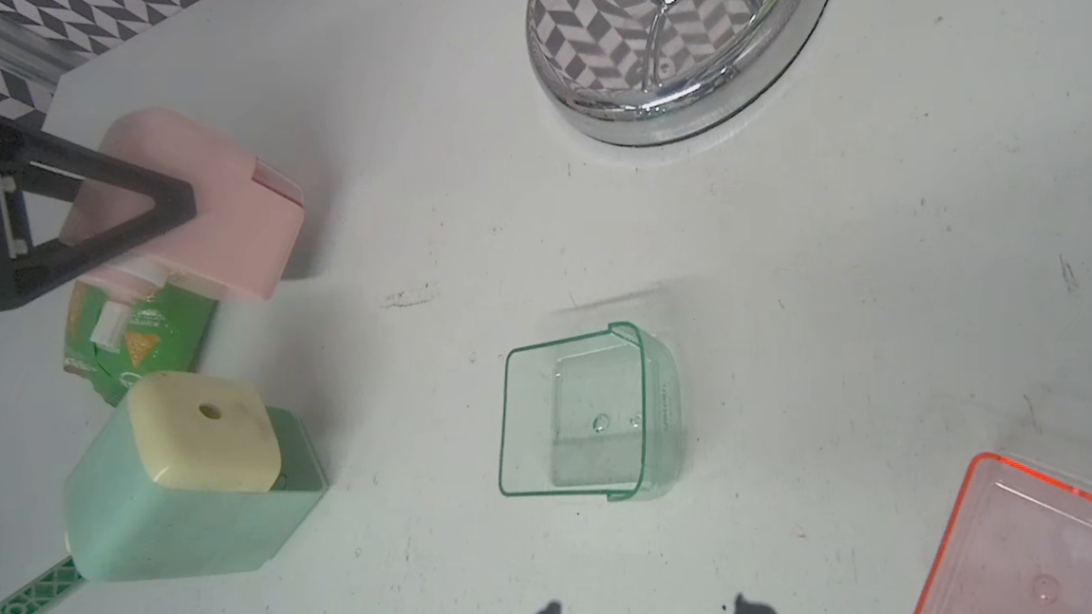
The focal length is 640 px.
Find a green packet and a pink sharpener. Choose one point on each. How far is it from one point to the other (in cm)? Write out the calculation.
Green packet: at (122, 341), depth: about 34.6 cm
Pink sharpener: at (223, 257), depth: about 31.2 cm
Difference in the image plane: about 8.7 cm
Depth difference = 34.6 - 31.2 = 3.4 cm
Total distance = sqrt(difference in the image plane^2 + depth difference^2) = sqrt(8.7^2 + 3.4^2) = 9.3 cm
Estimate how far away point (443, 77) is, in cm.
35.2
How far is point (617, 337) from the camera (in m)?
0.253
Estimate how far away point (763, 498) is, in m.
0.210
